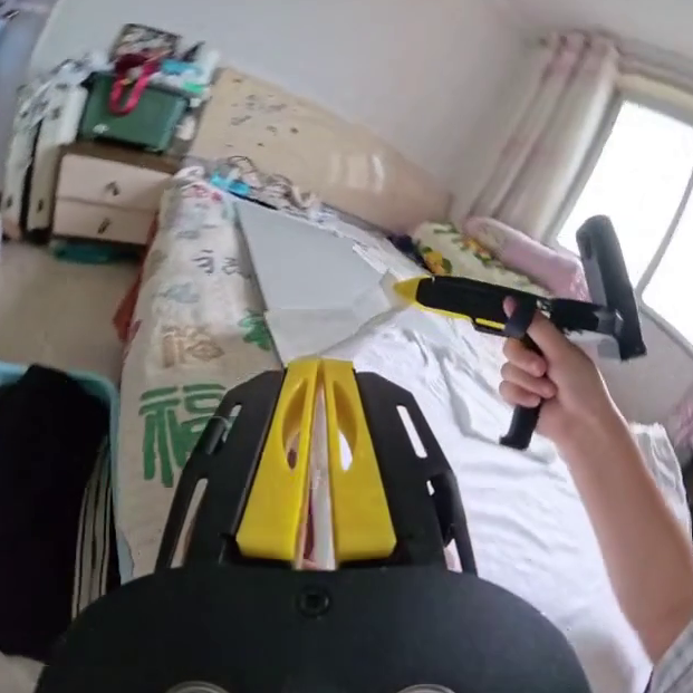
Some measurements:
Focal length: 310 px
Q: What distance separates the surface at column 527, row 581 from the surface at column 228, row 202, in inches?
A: approx. 69.4 in
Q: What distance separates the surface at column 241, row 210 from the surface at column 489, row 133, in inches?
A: approx. 127.1 in
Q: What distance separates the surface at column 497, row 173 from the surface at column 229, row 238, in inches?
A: approx. 125.1 in
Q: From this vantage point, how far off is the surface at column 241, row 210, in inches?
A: approx. 53.0 in
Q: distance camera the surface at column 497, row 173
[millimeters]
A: approx. 2896 mm
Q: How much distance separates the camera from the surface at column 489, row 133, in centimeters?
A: approx. 293.9 cm
